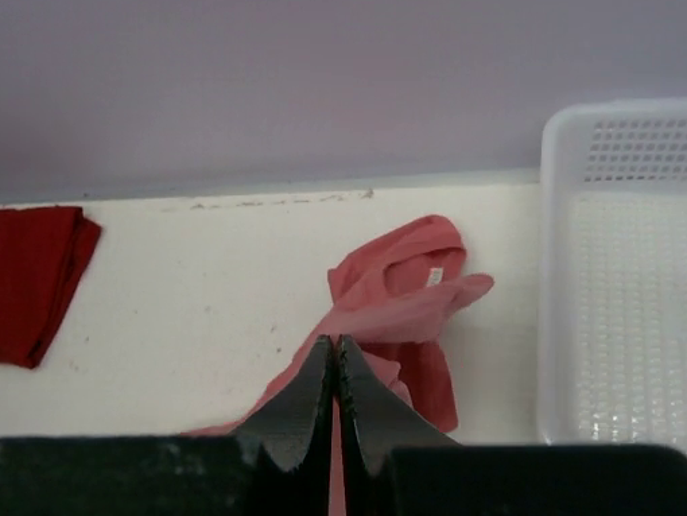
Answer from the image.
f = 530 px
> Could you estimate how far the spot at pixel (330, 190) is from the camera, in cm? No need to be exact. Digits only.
67
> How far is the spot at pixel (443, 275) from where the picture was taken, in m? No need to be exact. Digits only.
0.57
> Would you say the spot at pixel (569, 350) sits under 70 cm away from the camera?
yes
